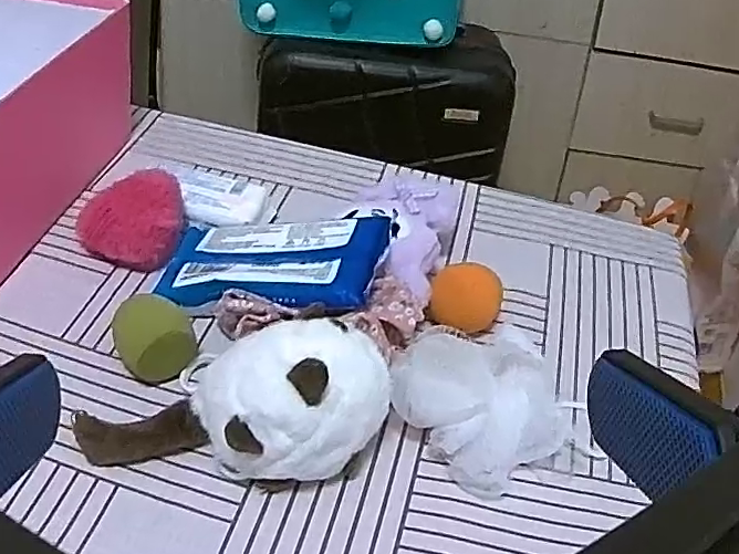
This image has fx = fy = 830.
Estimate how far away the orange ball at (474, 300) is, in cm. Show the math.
Physical size ≈ 4.0 cm
Edge pixels: (430, 289), (502, 307)
Size in pixels = √((502 − 430)² + (307 − 289)²) = 74 px
Depth = focal length × physical size / size in pixels = 830 × 4.0 / 74 = 44.9 cm
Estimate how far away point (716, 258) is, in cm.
121.7
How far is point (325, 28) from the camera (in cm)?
108.2
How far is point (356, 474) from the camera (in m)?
0.357
